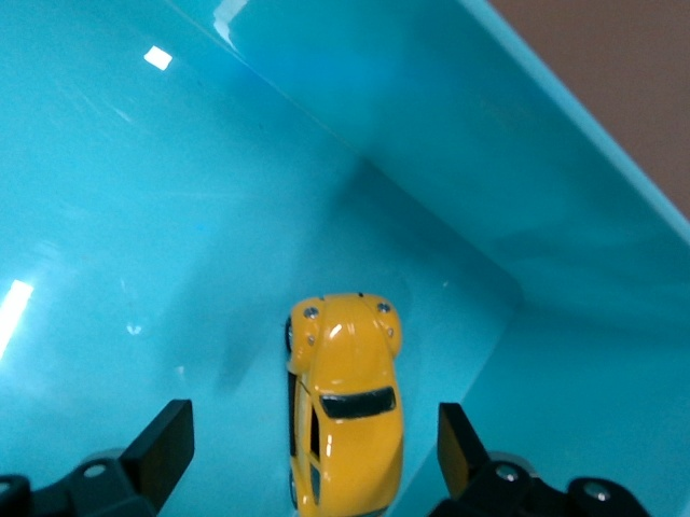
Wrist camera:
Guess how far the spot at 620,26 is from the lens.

Close to 0.218 m.

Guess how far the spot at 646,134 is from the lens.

Close to 0.232 m.

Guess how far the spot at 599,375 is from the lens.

Close to 0.169 m.

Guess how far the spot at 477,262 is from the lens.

Close to 0.207 m.

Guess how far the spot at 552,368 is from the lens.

Close to 0.187 m.

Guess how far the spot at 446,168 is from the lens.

Close to 0.152 m.

